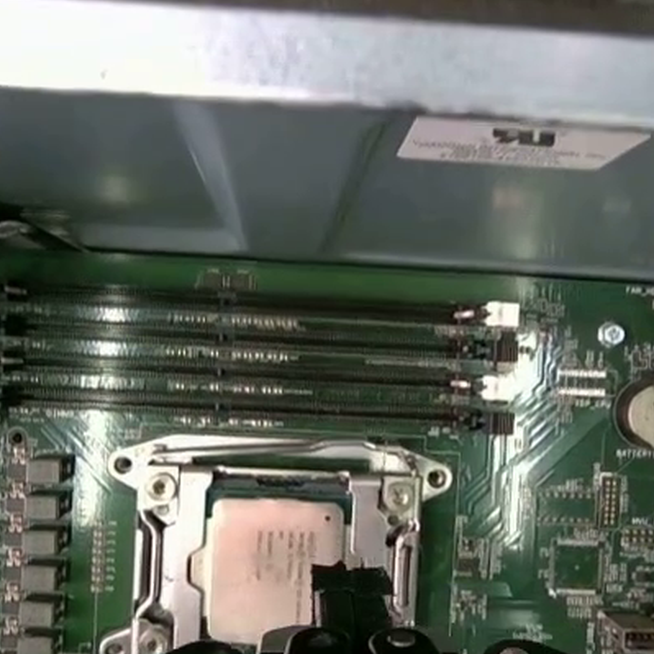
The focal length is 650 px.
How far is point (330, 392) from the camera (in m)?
0.19
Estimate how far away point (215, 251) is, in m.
0.19
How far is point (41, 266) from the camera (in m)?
0.19
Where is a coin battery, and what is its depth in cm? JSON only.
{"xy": [653, 417], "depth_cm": 19.4}
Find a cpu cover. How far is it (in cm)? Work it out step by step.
Location: (166, 556)
Endpoints: (134, 552), (416, 561)
Apparent size = sqrt((416 - 134)**2 + (561 - 552)**2) = 282 px
Physical size ~ 8.3 cm
Distance from the camera = focal length * physical size / apparent size = 650 * 8.3 / 282 = 19.1 cm
